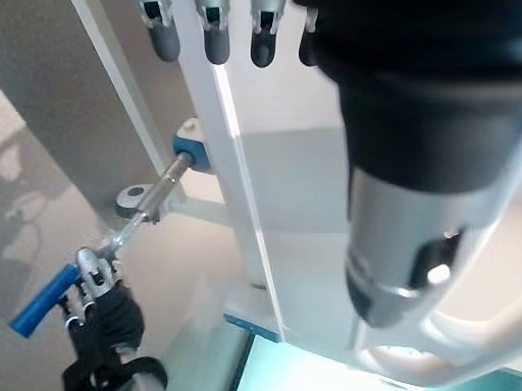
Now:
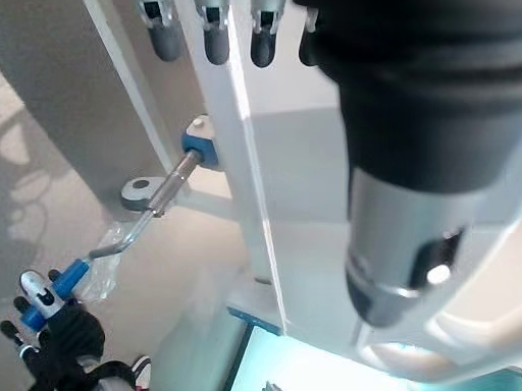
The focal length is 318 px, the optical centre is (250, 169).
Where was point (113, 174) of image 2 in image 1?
[108, 183]
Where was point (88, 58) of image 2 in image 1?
[81, 65]
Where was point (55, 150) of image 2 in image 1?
[49, 157]
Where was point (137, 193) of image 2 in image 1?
[131, 201]
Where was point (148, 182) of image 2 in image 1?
[142, 189]
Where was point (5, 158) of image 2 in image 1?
out of view
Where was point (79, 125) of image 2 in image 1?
[72, 132]
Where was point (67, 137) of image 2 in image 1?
[61, 144]
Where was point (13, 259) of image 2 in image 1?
[7, 268]
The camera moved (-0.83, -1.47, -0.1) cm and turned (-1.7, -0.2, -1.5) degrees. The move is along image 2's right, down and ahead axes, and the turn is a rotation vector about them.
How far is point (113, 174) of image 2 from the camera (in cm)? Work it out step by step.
In image 1: (108, 183)
Lens distortion: small
Without the rotation = (108, 183) rotated by (1.7, 0.2, 1.5) degrees = (109, 170)
Disparity in x = 109 − 113 = -4 px, too small to triangulate
Estimated depth ≈ 75.7 cm
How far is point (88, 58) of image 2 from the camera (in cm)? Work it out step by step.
In image 1: (81, 65)
Lens distortion: small
Without the rotation = (81, 65) rotated by (1.7, 0.2, 1.5) degrees = (84, 50)
Disparity in y = 50 − 58 = -8 px, too small to triangulate
Estimated depth ≈ 64.1 cm
